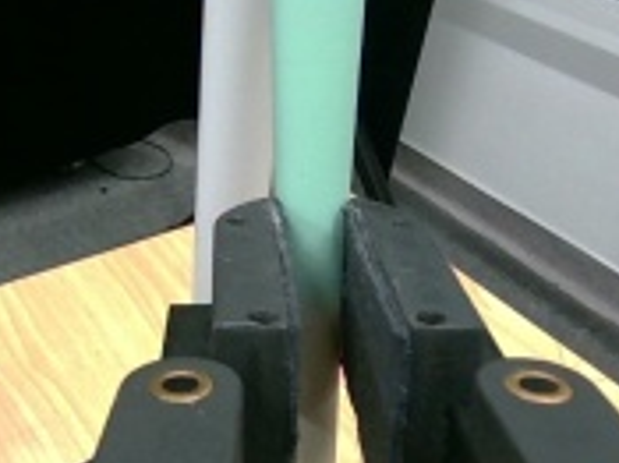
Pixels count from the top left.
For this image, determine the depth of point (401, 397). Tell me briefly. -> 0.08 m.
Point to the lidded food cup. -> I don't see any lidded food cup in this image.
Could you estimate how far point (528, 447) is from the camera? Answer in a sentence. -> The depth is 0.06 m.
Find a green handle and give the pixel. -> (320, 5)
